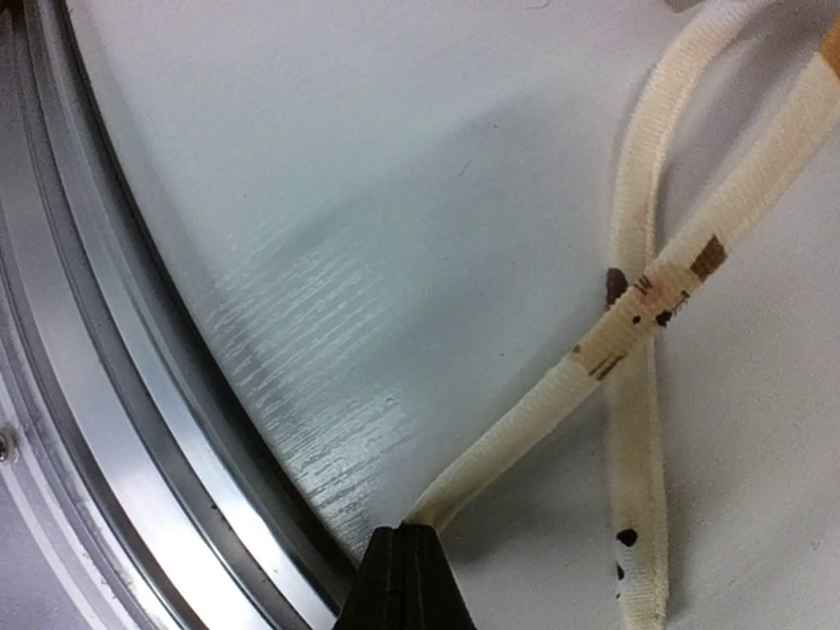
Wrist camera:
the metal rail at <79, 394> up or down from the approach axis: Up.
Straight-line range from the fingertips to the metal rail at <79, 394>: 9.7cm.
